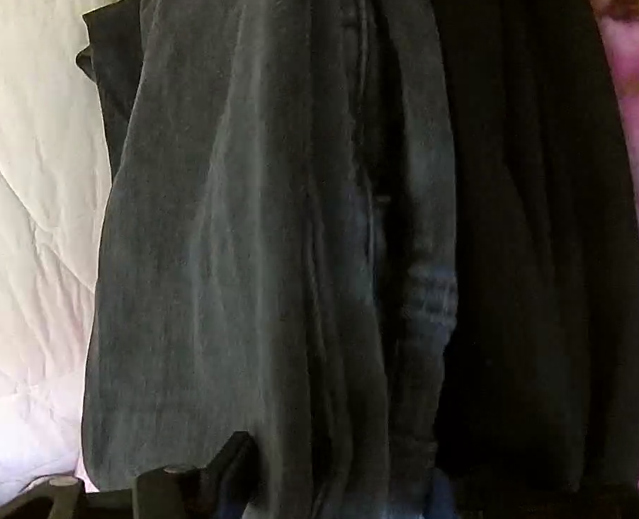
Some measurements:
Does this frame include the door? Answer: No.
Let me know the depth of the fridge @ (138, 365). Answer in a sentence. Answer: I don't see a fridge.
Say the depth of the black folded garment @ (543, 222). Answer in a sentence. Answer: Its depth is about 11.3 cm.
In this picture, how far from the camera is the point at (406, 503)? Tell me briefly. Answer: Somewhere near 11.0 cm.
How far away from the viewer does the point at (633, 350) sit? Answer in a sentence. Answer: The camera is 10.6 cm from the point at (633, 350).
